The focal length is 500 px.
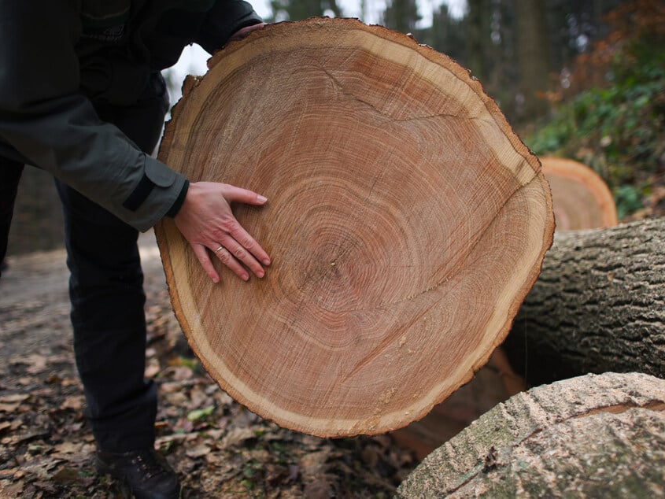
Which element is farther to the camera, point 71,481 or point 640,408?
point 71,481

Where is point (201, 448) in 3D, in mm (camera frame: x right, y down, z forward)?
(-543, 825, 2079)

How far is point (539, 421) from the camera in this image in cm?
121

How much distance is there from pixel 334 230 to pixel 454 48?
17726mm

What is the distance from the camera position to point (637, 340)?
169cm

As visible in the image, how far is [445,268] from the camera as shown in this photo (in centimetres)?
148

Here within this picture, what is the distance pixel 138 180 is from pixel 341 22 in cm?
75

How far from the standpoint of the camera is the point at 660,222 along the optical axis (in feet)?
6.01

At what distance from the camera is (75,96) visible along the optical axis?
1269 mm

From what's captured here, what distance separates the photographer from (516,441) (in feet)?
3.92

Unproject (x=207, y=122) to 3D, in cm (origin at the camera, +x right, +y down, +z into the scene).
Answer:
(-40, -40, 158)

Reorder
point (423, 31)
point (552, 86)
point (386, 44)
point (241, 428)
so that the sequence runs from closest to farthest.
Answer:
point (386, 44), point (241, 428), point (552, 86), point (423, 31)

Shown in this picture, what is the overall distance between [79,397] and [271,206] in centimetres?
154

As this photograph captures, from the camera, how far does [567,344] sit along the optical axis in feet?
6.53

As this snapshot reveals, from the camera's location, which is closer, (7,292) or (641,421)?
(641,421)

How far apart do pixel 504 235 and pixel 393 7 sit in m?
14.3

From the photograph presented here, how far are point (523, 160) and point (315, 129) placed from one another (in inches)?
24.4

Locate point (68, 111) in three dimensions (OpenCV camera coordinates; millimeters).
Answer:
(-653, -342, 1240)

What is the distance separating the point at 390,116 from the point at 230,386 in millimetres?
953

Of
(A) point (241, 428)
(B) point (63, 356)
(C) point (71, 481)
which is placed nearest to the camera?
(C) point (71, 481)

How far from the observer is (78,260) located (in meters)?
1.70

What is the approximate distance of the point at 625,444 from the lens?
1.05m

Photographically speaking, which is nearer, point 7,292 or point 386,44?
point 386,44
